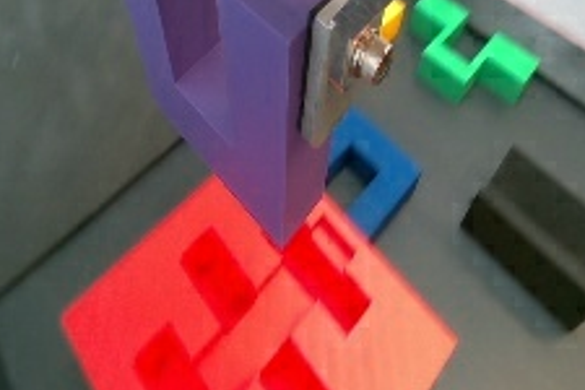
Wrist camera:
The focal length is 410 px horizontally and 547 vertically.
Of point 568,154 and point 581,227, point 568,154 is lower.
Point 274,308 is 44 millimetres above the tabletop.
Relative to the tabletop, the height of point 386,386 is 52 millimetres.
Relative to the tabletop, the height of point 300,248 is 39 millimetres.
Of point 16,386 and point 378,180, point 16,386 is lower.
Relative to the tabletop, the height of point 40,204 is 33 millimetres.
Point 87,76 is 80 millimetres above the tabletop.
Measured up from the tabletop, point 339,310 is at 27 millimetres.
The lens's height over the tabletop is 374 millimetres.
